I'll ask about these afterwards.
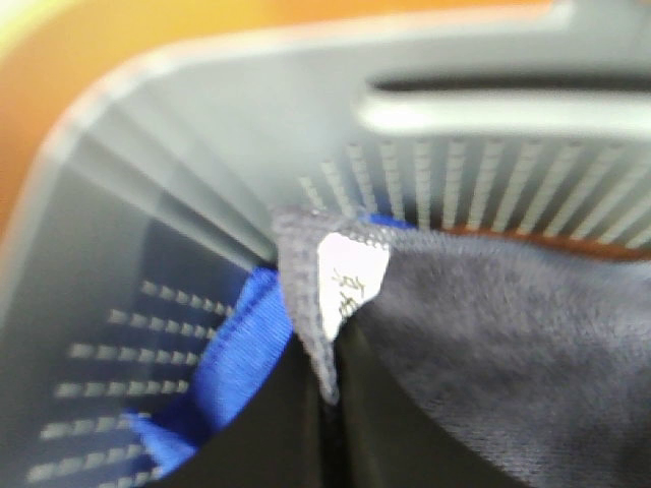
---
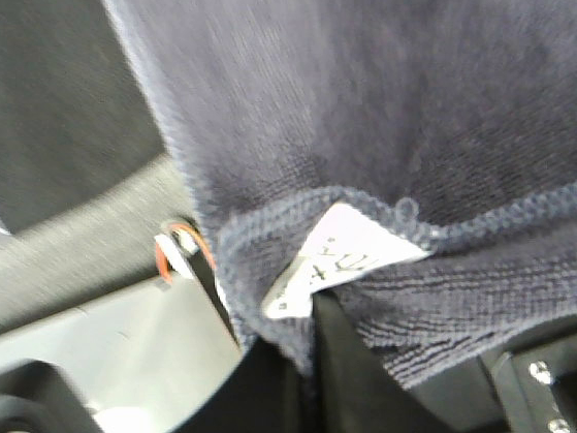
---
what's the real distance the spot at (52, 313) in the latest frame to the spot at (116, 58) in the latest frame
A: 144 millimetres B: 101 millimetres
A
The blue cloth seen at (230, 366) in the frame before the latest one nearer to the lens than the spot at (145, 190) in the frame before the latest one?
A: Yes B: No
B
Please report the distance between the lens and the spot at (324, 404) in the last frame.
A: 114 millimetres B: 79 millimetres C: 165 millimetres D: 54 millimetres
B
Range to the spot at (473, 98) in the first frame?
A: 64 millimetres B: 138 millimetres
B
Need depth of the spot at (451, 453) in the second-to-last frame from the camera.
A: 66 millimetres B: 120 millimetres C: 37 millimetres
A
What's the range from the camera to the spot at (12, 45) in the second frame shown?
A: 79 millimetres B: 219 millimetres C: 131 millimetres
B
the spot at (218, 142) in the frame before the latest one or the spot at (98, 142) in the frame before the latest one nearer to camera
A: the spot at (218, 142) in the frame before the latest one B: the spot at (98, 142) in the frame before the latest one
B
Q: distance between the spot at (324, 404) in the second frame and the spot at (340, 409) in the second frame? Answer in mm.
6 millimetres.
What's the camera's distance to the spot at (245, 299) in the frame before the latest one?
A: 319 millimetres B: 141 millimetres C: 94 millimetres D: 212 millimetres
D
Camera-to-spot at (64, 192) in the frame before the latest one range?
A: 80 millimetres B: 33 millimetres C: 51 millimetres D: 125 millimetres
D
